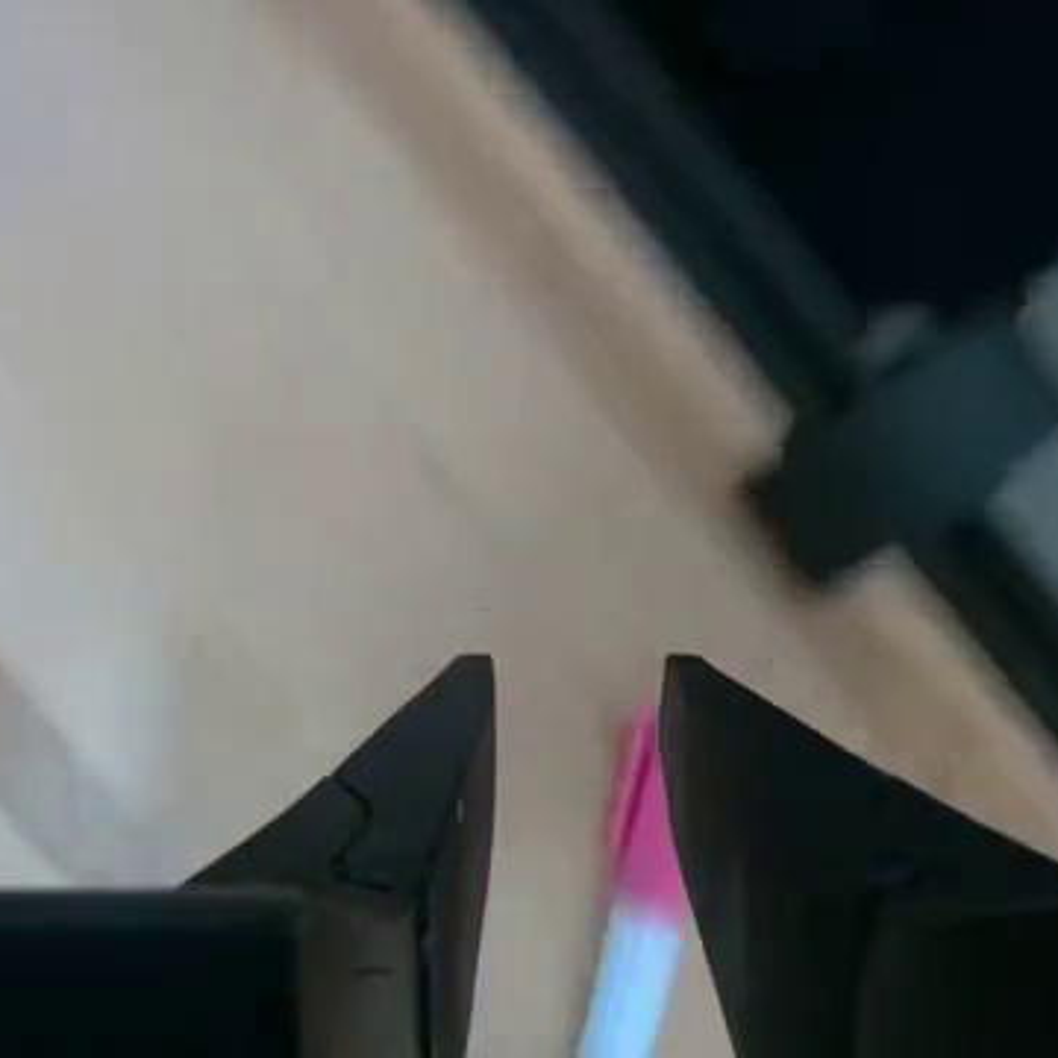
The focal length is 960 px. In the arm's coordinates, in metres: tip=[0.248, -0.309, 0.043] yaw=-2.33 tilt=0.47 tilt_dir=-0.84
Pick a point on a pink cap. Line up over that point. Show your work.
Pink cap: pixel (636, 800)
Spot straight below the gripper: (545, 689)
Gap right in the picture ≈ 0.016 m
Gap up in the picture ≈ -0.020 m
Picture right, in the arm's axes = (cos(yaw), sin(yaw)) = (cos(-2.33), sin(-2.33)) = (-0.688, -0.725)
Picture up, in the arm's axes = (-sin(yaw), cos(yaw)) = (0.725, -0.688)
Move = gap right * picture right + gap up * picture up = 0.016 * (-0.688, -0.725) + (-0.020) * (0.725, -0.688) = (-0.026, 0.002) m
New position = tip + move = (0.248, -0.309) + (-0.026, 0.002) = (0.222, -0.307) m
Length of the move = sqrt((-0.026)^2 + 0.002^2) = 0.026 m
Lined up already (within 0.02 m)? 0.026 >= 0.02, so no
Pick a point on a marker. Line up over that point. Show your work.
Marker: pixel (627, 900)
Spot straight below the gripper: (545, 689)
Gap right in the picture ≈ 0.014 m
Gap up in the picture ≈ -0.036 m
Picture right, in the arm's axes = (cos(yaw), sin(yaw)) = (cos(-2.33), sin(-2.33)) = (-0.688, -0.725)
Picture up, in the arm's axes = (-sin(yaw), cos(yaw)) = (0.725, -0.688)
Move = gap right * picture right + gap up * picture up = 0.014 * (-0.688, -0.725) + (-0.036) * (0.725, -0.688) = (-0.036, 0.015) m
New position = tip + move = (0.248, -0.309) + (-0.036, 0.015) = (0.212, -0.294) m
Length of the move = sqrt((-0.036)^2 + 0.015^2) = 0.039 m
Lined up already (within 0.02 m)? 0.039 >= 0.02, so no
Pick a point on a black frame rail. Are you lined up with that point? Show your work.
Black frame rail: pixel (844, 351)
Spot straight below the gripper: (545, 689)
Gap right in the picture ≈ 0.057 m
Gap up in the picture ≈ 0.061 m
Picture right, in the arm's axes = (cos(yaw), sin(yaw)) = (cos(-2.33), sin(-2.33)) = (-0.688, -0.725)
Picture up, in the arm's axes = (-sin(yaw), cos(yaw)) = (0.725, -0.688)
Move = gap right * picture right + gap up * picture up = 0.057 * (-0.688, -0.725) + 0.061 * (0.725, -0.688) = (0.005, -0.083) m
New position = tip + move = (0.248, -0.309) + (0.005, -0.083) = (0.253, -0.392) m
Length of the move = sqrt(0.005^2 + (-0.083)^2) = 0.083 m
Lined up (within 0.02 m)? 0.083 >= 0.02, so no
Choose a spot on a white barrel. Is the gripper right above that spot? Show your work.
White barrel: pixel (621, 994)
Spot straight below the gripper: (545, 689)
Gap right in the picture ≈ 0.013 m
Gap up in the picture ≈ -0.053 m
Picture right, in the arm's axes = (cos(yaw), sin(yaw)) = (cos(-2.33), sin(-2.33)) = (-0.688, -0.725)
Picture up, in the arm's axes = (-sin(yaw), cos(yaw)) = (0.725, -0.688)
Move = gap right * picture right + gap up * picture up = 0.013 * (-0.688, -0.725) + (-0.053) * (0.725, -0.688) = (-0.047, 0.027) m
New position = tip + move = (0.248, -0.309) + (-0.047, 0.027) = (0.201, -0.282) m
Length of the move = sqrt((-0.047)^2 + 0.027^2) = 0.054 m
Lined up (within 0.02 m)? 0.054 >= 0.02, so no
